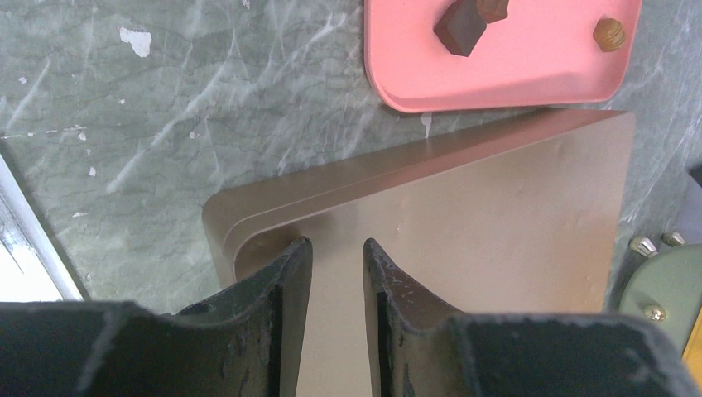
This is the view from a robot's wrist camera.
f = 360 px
Could you estimate how far the point at (363, 165) is from the camera? Answer: 8.2 inches
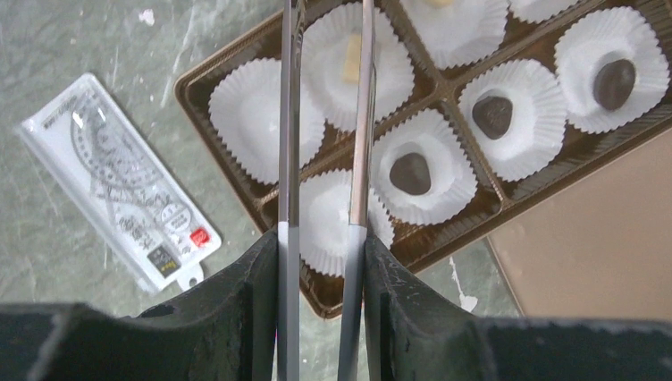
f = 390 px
Could you estimate how far the point at (587, 209) is from the camera? Answer: 12.6 inches
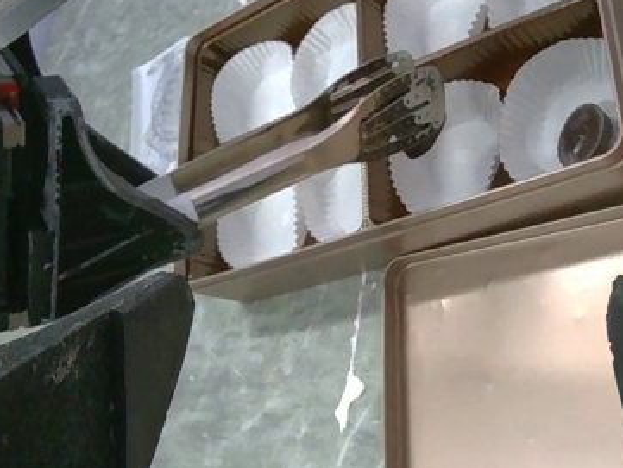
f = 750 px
Could you estimate how far the point at (506, 313) is from the camera? Answer: 16.2 inches
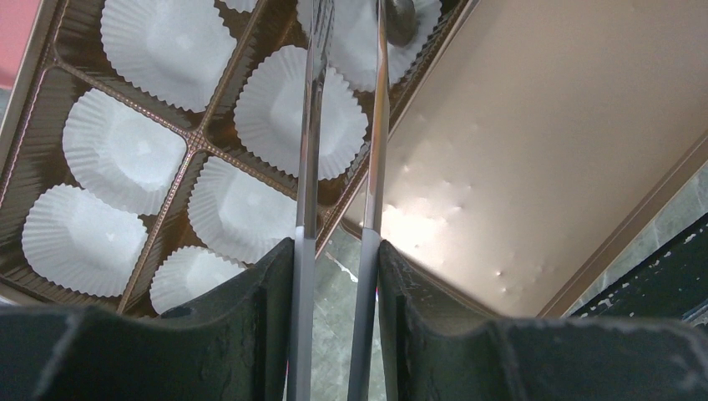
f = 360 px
Could you estimate how far the point at (542, 22) is from the camera? Answer: 9.6 inches
